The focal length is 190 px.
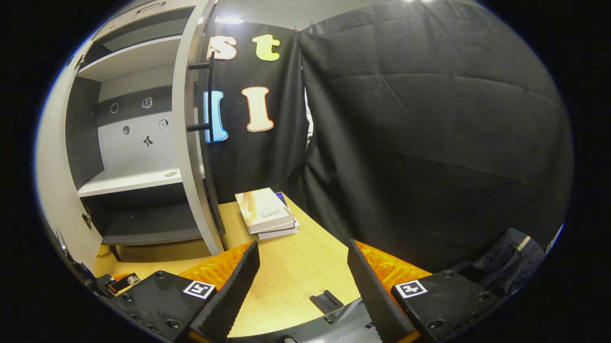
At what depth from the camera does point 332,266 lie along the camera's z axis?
54.5cm

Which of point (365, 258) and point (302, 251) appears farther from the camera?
point (302, 251)

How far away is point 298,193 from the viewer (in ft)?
4.187

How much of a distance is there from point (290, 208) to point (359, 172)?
1.325 ft

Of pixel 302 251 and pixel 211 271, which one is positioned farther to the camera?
pixel 302 251

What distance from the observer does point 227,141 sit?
893 mm

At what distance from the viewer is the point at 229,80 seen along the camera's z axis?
80.8cm

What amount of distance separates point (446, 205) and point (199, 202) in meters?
0.790

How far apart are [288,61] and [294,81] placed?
197 millimetres

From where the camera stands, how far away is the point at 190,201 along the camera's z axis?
20.6 centimetres

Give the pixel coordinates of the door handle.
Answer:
(209, 94)

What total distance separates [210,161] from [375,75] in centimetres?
93.6

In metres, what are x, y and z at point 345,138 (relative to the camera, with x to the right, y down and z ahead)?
(0.206, -0.193, 0.888)

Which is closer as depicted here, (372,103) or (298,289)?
(298,289)

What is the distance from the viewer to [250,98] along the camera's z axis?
920 mm

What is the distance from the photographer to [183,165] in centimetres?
18.7

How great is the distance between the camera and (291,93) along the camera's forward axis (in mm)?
1056

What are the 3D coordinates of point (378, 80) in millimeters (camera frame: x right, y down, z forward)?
(314, -440, 631)
